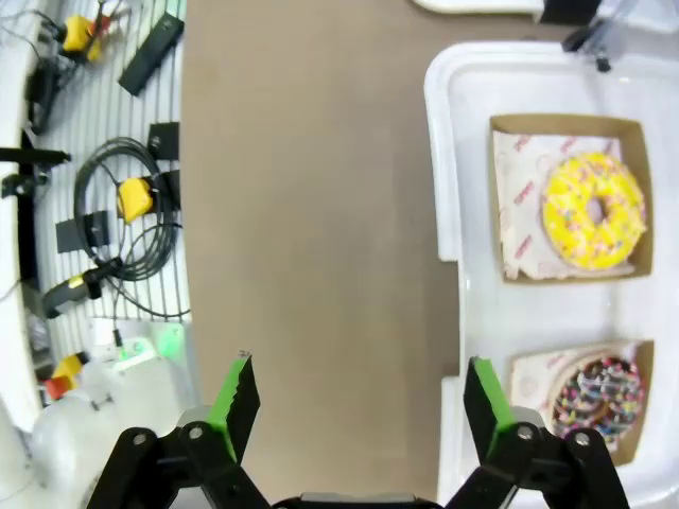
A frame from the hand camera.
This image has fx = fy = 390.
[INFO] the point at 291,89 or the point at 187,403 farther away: point at 187,403
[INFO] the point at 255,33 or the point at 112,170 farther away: point at 112,170
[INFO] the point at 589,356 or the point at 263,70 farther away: point at 263,70
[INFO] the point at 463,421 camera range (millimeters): 320
